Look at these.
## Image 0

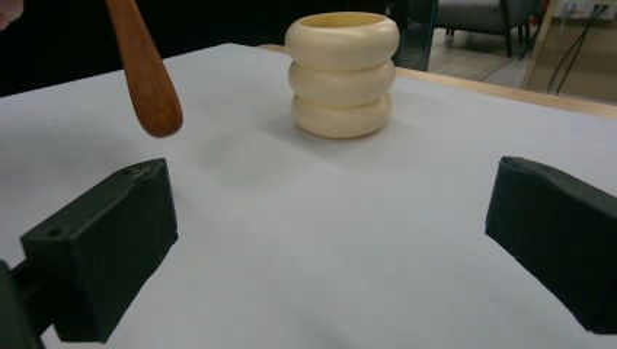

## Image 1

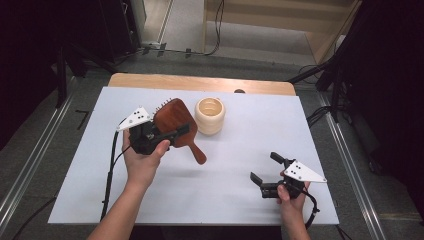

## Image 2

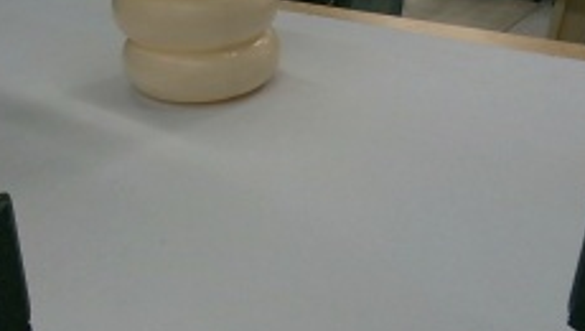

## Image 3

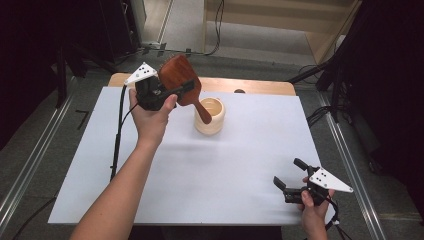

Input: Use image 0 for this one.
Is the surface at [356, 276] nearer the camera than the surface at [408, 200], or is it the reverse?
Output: The surface at [356, 276]
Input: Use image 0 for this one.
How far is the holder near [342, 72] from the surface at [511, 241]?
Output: About 21.1 centimeters
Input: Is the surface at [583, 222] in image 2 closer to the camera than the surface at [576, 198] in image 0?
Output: Nope
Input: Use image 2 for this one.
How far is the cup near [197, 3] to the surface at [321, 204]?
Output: About 14.1 centimeters
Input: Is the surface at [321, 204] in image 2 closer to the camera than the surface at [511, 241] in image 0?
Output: Nope
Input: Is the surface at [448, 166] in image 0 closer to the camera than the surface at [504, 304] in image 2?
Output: Nope
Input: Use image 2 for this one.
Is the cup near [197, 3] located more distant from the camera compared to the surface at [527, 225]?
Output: Yep
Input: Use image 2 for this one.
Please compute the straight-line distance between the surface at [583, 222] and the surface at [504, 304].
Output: About 6.6 centimeters
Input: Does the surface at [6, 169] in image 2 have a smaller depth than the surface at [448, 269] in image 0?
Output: Nope
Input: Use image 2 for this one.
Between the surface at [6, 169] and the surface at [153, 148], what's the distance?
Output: About 7.7 centimeters
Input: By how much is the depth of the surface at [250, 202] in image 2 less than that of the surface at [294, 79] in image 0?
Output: 4.1 centimeters
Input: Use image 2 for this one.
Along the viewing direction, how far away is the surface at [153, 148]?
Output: About 29.7 centimeters
